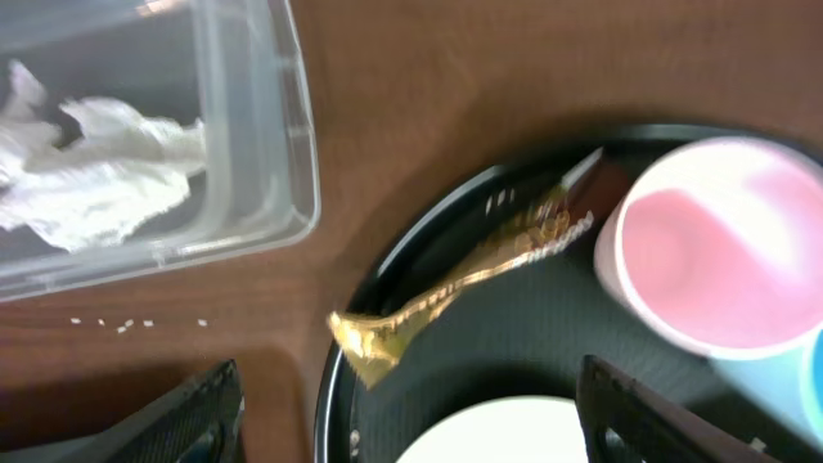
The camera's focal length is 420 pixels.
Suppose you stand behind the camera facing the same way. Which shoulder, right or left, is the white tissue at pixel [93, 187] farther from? Right.
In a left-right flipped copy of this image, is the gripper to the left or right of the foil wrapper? Right.
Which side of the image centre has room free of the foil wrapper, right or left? Left.
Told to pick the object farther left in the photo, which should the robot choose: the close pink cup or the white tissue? The white tissue.
